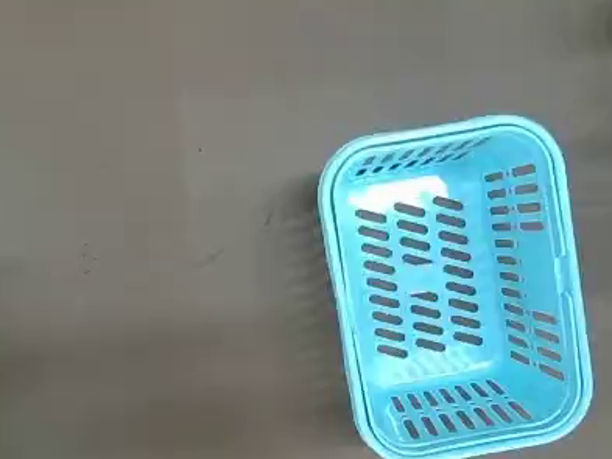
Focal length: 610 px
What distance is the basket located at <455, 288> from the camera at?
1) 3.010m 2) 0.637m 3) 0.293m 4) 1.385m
2)
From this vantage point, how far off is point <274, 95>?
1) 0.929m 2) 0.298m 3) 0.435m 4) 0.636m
4)
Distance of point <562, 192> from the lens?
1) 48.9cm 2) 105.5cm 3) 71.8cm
1)
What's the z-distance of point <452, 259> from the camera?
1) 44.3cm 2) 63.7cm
2)
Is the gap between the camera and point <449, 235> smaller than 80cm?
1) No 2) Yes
2)
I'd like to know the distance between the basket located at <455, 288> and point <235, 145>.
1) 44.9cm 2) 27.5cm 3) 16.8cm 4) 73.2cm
2)
